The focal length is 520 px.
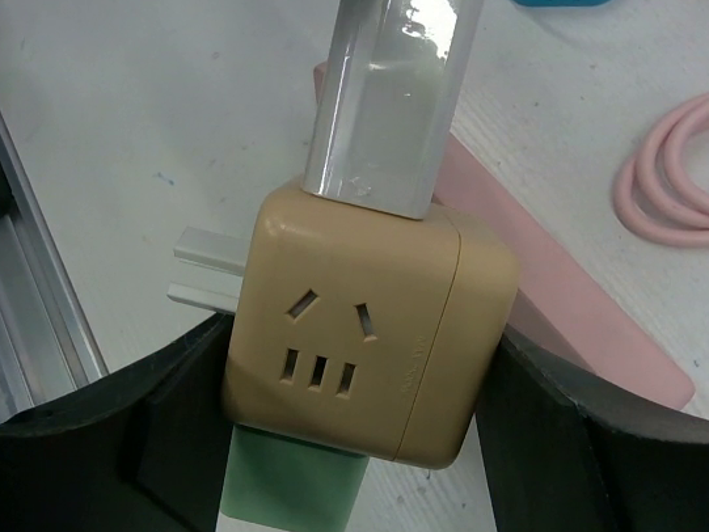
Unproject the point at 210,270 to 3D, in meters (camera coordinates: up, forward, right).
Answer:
(-0.001, 0.128, -0.036)

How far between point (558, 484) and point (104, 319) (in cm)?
27.7

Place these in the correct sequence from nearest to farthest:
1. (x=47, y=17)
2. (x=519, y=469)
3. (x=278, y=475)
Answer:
(x=519, y=469) → (x=278, y=475) → (x=47, y=17)

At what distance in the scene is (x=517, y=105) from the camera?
0.248 metres

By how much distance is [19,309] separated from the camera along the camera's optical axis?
1.022 ft

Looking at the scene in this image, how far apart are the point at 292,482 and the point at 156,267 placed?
195 mm

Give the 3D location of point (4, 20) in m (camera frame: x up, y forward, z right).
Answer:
(0.176, 0.366, -0.251)

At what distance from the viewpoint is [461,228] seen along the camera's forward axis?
0.374 feet

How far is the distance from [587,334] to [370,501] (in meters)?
0.125

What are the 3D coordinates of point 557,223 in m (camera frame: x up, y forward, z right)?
(0.019, 0.233, 0.093)

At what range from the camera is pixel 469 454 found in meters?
0.227

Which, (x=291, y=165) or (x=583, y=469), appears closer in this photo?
(x=583, y=469)

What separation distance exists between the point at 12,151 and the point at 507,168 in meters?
0.315

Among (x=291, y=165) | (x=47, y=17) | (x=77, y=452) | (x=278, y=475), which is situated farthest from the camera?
(x=47, y=17)

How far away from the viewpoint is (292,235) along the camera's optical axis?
104 mm

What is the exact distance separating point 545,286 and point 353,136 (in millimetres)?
112

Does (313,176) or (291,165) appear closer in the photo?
(313,176)

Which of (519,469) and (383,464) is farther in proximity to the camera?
(383,464)

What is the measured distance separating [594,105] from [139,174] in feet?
0.821

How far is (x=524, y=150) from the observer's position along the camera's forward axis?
0.243m

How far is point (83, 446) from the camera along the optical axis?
0.206 ft

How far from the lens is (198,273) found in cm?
12.9

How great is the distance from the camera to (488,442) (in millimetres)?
123
